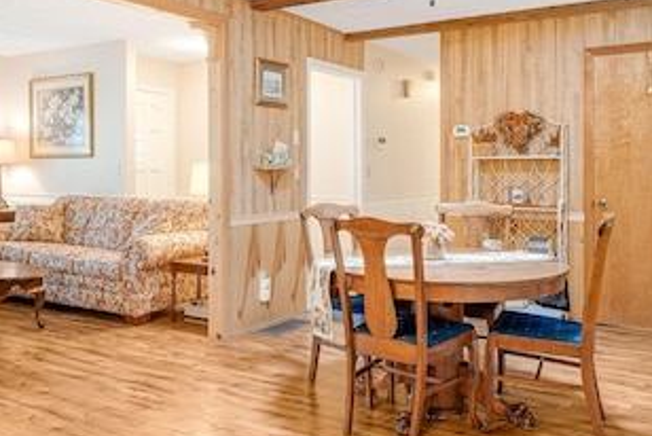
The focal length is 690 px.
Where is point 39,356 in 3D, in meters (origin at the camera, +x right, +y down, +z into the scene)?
(-1.85, 0.89, 4.41)

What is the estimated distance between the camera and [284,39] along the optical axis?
5.51 meters

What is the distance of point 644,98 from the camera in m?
5.20

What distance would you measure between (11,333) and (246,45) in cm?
275

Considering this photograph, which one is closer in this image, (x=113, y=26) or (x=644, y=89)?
(x=644, y=89)

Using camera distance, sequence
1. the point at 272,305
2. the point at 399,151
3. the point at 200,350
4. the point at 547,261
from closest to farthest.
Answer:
the point at 547,261
the point at 200,350
the point at 272,305
the point at 399,151

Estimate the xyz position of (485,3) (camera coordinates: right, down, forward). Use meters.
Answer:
(1.18, -1.60, 5.14)

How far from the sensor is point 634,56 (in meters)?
5.23

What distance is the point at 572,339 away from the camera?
3.06 metres

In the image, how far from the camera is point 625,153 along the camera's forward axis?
5.27 m

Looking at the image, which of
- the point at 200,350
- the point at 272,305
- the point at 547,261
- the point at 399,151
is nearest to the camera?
the point at 547,261

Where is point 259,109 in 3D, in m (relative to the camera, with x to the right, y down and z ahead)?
(-0.51, -0.83, 5.22)

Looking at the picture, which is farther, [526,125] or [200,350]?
[526,125]

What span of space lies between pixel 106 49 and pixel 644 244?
5316 mm

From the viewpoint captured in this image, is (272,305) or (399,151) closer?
(272,305)

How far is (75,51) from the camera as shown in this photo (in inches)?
285

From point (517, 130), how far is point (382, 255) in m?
3.12

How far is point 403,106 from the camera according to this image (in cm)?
770

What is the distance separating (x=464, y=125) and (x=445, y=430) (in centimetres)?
331

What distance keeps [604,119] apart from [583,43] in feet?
2.04

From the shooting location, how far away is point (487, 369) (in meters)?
3.17

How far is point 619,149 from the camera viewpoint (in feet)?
17.4

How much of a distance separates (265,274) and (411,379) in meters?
2.39
